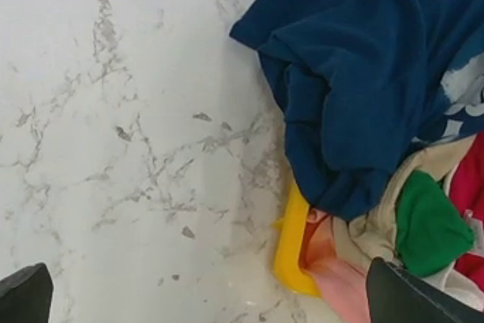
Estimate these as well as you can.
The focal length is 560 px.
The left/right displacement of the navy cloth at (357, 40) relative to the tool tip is 3.6 in to the right.
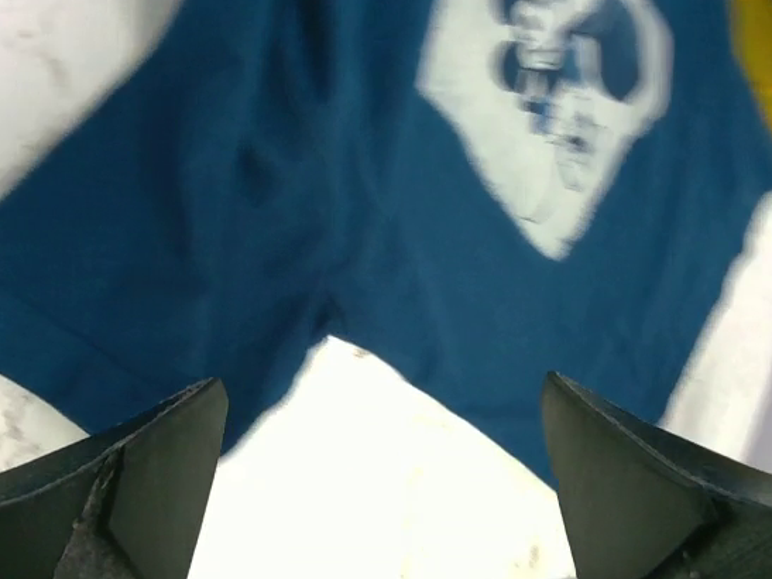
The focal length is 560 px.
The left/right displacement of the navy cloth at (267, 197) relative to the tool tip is 1.8 in to the left.
